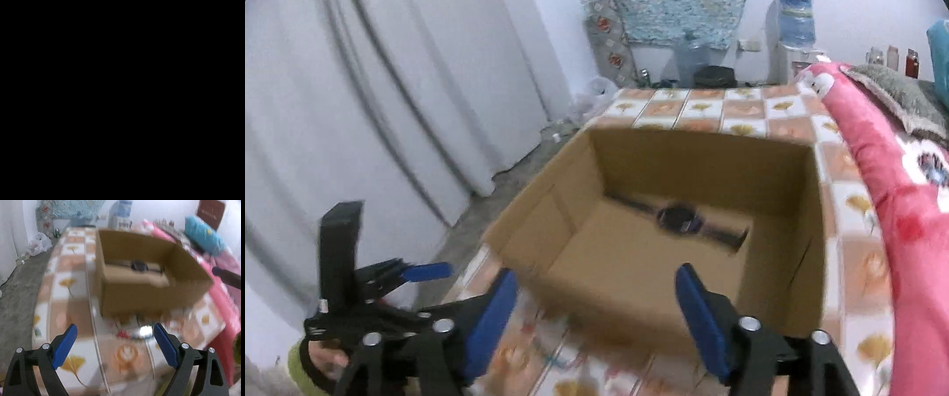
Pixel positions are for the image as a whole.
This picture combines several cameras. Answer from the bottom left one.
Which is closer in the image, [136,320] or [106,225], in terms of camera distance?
[136,320]

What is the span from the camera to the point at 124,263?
1.099 feet

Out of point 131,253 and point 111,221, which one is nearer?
point 131,253

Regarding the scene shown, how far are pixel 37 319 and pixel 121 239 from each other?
12.44 inches

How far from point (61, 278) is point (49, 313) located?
10.8cm

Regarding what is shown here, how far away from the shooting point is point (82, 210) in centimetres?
126.9

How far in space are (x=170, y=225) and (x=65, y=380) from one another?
174.2cm

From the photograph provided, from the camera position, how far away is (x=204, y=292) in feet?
0.779

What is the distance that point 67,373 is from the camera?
0.438 feet

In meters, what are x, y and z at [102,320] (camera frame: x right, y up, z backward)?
(-0.037, -0.047, -0.212)

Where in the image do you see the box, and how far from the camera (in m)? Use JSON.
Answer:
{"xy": [149, 297], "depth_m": 0.174}

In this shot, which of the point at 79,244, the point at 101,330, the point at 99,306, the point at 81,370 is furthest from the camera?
the point at 79,244

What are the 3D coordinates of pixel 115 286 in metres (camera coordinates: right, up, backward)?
(-0.006, 0.015, -0.134)

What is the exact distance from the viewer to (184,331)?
229mm

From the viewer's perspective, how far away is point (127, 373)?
0.157 m

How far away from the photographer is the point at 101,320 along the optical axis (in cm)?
21.2

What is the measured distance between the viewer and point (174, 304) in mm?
232

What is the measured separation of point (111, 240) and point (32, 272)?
1109 mm

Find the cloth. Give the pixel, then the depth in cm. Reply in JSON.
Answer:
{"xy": [74, 297], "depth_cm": 23.1}
